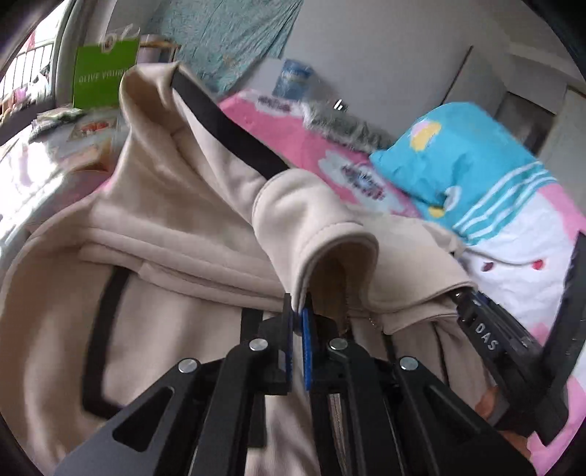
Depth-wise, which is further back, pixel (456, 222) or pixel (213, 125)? pixel (456, 222)
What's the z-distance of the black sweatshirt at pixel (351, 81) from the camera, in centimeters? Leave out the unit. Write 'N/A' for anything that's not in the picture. N/A
